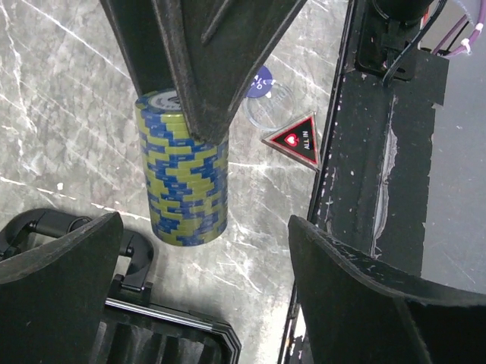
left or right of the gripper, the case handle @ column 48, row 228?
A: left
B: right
A: left
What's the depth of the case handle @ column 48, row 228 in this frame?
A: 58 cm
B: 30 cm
B: 30 cm
